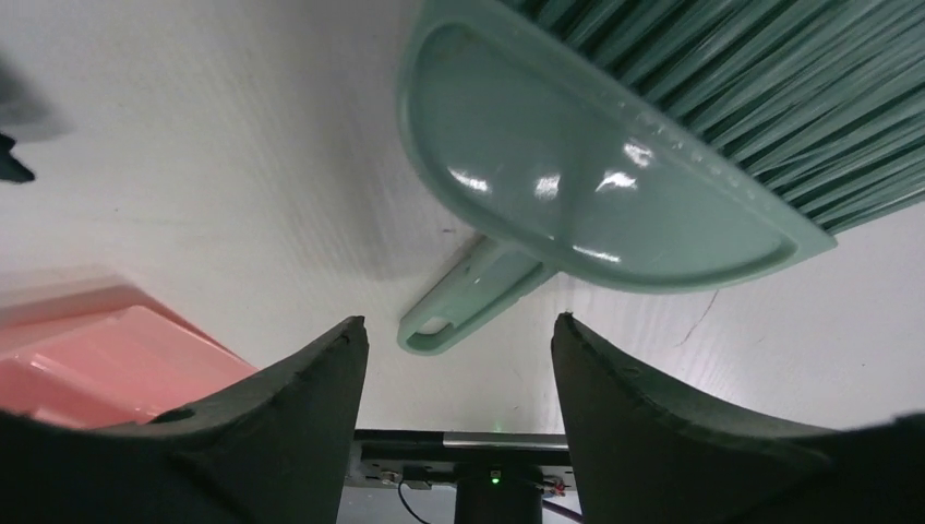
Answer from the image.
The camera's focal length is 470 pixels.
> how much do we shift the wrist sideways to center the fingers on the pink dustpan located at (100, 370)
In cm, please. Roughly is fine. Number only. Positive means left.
+20
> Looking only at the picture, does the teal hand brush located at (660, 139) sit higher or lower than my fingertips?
higher
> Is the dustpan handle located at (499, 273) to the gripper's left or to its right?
right
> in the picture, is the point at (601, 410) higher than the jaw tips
no
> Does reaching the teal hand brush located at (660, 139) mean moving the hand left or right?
right
